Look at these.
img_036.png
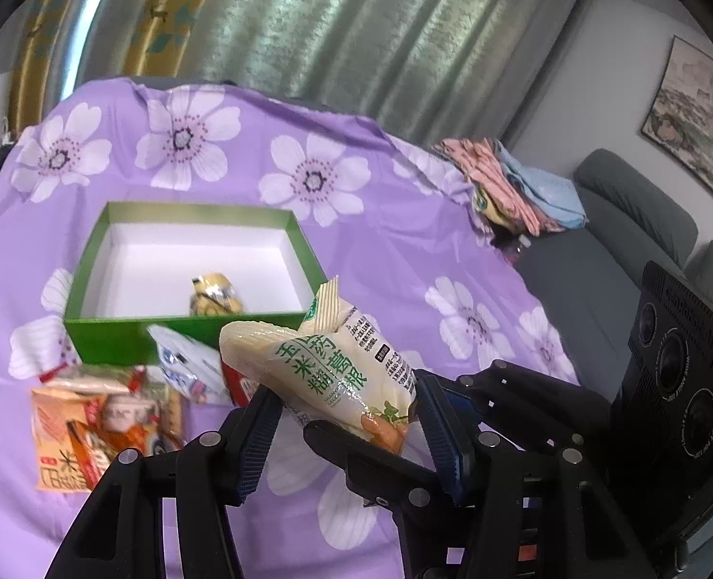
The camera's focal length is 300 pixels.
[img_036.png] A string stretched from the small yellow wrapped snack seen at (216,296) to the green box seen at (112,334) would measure 118mm.
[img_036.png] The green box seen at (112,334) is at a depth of 186mm.
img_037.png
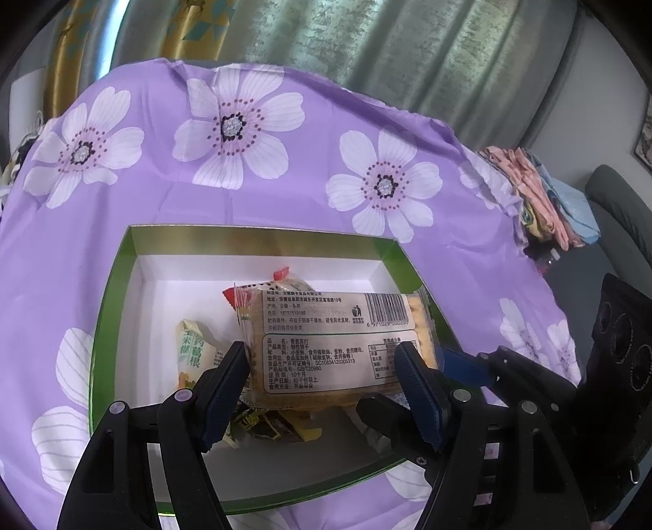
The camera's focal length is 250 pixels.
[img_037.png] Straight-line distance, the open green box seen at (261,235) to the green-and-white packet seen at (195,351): 112mm.
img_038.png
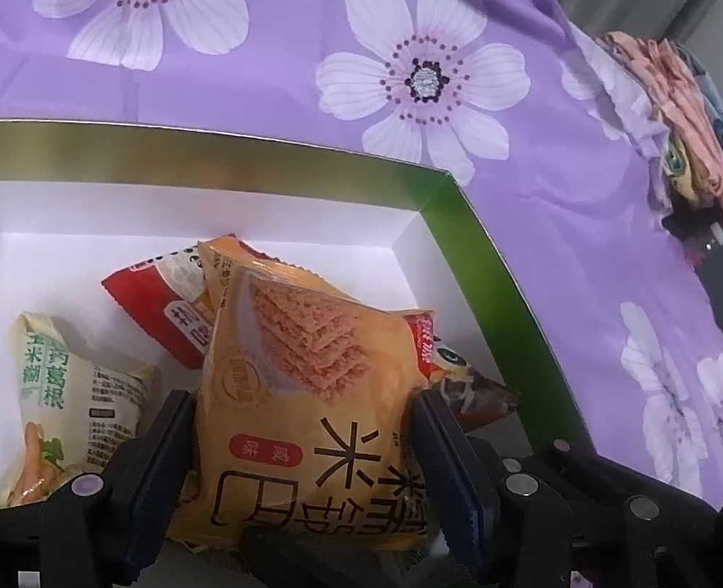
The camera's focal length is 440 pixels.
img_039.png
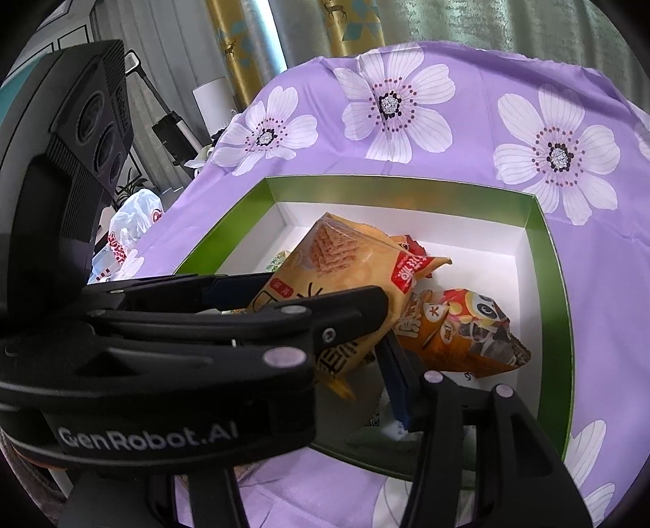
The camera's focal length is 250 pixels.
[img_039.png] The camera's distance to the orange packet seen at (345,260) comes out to 115mm.
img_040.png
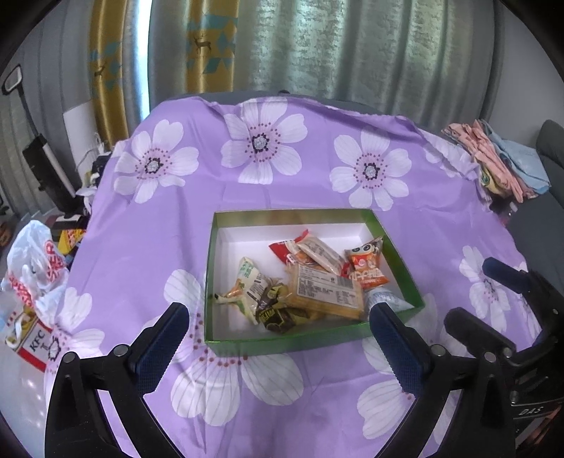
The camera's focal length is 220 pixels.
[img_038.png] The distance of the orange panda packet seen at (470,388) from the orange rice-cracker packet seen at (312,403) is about 100mm.
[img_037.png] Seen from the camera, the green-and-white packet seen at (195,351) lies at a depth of 152mm.
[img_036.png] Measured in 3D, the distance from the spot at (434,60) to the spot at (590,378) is 1227mm.
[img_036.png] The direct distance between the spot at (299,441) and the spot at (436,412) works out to 197mm.
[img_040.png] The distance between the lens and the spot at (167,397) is 203mm.
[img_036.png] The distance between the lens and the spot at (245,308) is 343mm.
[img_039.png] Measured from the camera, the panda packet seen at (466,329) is 118mm away.
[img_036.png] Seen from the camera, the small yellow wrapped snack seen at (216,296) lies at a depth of 283mm.
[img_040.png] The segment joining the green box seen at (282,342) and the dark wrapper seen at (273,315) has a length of 44mm.
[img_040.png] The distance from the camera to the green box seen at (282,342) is 231mm.
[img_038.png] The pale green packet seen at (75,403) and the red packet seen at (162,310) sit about 67mm from each other.
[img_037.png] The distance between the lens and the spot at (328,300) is 130mm.
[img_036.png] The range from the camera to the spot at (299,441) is 245mm.
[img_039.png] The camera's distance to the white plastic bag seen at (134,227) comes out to 612mm.
